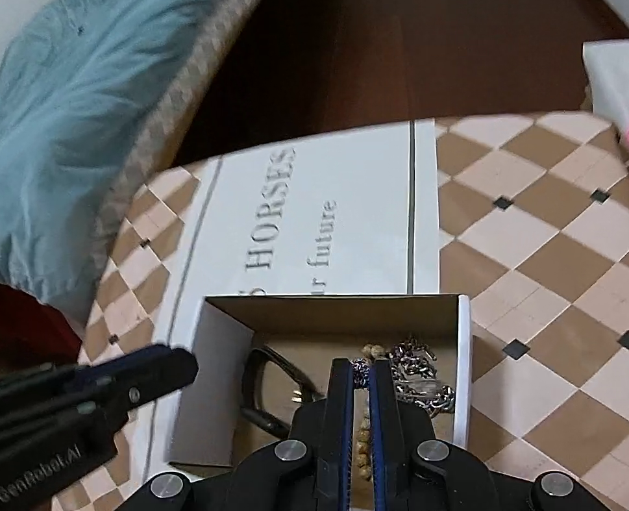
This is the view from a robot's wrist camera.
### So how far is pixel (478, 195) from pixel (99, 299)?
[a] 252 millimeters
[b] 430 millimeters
[b]

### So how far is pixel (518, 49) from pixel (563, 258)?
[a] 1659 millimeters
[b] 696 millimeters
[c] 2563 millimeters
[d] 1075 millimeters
[d]

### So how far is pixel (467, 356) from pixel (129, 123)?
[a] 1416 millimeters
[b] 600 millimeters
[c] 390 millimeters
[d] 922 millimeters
[b]

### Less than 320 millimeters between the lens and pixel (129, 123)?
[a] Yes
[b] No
[b]

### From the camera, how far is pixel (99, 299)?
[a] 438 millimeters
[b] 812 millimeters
[a]

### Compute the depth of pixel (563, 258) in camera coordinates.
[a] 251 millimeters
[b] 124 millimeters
[a]

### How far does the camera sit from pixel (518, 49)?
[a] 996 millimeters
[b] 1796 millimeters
[a]

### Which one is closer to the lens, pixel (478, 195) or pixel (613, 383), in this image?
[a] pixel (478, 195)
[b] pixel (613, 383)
[b]

